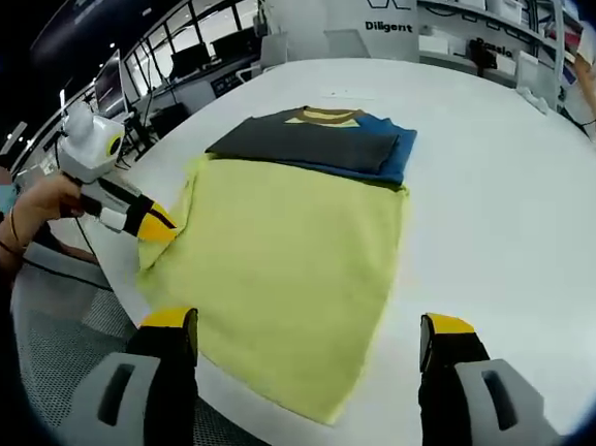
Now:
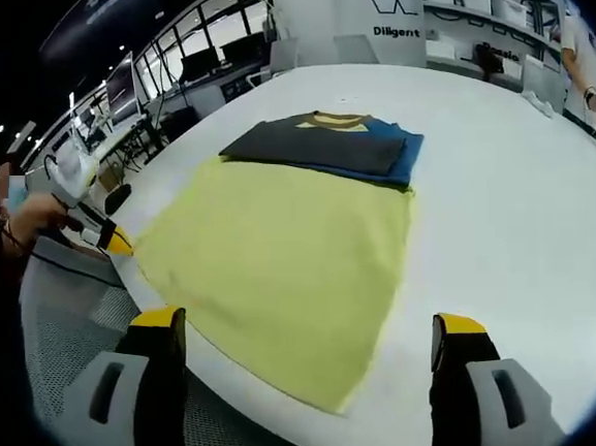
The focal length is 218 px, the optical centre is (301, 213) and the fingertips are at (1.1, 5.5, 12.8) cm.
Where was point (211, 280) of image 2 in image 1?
[200, 286]
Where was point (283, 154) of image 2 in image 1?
[272, 151]
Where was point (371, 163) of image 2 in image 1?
[362, 161]
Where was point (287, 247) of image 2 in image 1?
[276, 250]
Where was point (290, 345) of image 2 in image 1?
[282, 354]
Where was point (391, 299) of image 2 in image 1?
[384, 303]
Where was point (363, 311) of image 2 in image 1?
[354, 315]
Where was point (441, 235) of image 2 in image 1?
[435, 236]
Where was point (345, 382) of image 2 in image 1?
[337, 391]
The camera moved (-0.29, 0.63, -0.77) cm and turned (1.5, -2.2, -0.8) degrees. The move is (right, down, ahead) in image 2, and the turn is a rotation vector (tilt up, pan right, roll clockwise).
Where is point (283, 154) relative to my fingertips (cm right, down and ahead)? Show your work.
Match in image 1: (272, 151)
Lens distortion: small
Without the rotation = (272, 151) rotated by (-1.5, 2.2, 0.8) degrees = (281, 157)
Shift in y = 157 - 154 = 3 px, too small to triangulate
Depth ≈ 33.7 cm
Right of the camera ≈ -2.9 cm
Down from the camera ≈ -9.4 cm
Offset = (right, down, depth) - fingertips = (-2.9, -9.4, 33.7) - (1.1, 5.5, 12.8) = (-4.0, -14.9, 20.9) cm
Would the fingertips close on that exact spot? no
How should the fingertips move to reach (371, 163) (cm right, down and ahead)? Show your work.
Match in image 1: (362, 161)
Lens distortion: small
Without the rotation = (362, 161) rotated by (-1.5, 2.2, 0.8) degrees = (371, 167)
Shift in y = 167 - 163 = 4 px, too small to triangulate
Depth ≈ 27.6 cm
Right of the camera ≈ 9.3 cm
Down from the camera ≈ -6.7 cm
Offset = (right, down, depth) - fingertips = (9.3, -6.7, 27.6) - (1.1, 5.5, 12.8) = (8.2, -12.2, 14.8) cm
Would the fingertips close on that exact spot? no
